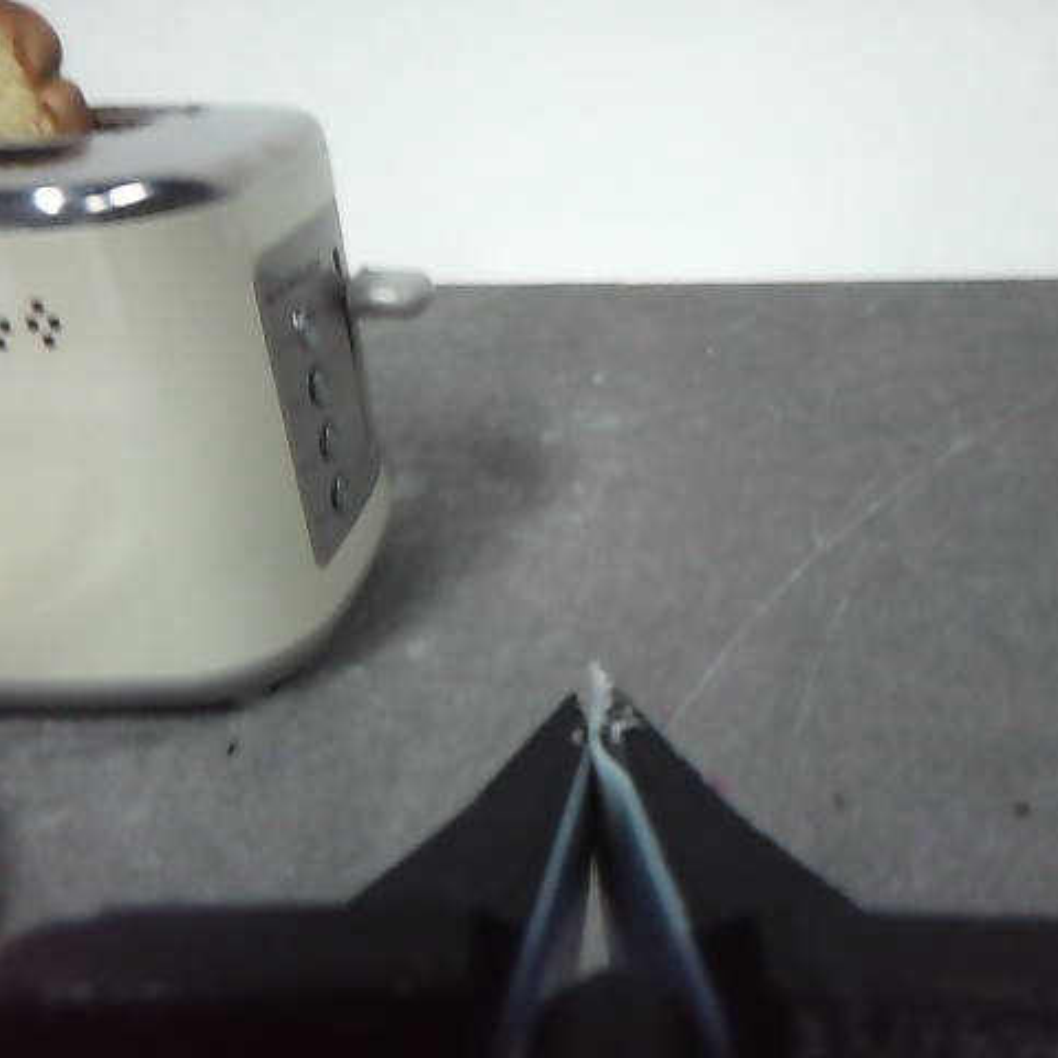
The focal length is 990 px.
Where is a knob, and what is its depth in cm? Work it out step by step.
Location: (386, 289)
Edges: (348, 291), (432, 295)
Span in the image = √((432 - 348)² + (295 - 291)²) = 84 px
Actual span ≈ 3.0 cm
Distance = focal length × actual span / span in the image = 990 × 3.0 / 84 = 35.4 cm
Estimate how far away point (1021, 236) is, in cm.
71.0
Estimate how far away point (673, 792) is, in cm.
10.0
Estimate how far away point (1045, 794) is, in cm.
30.3
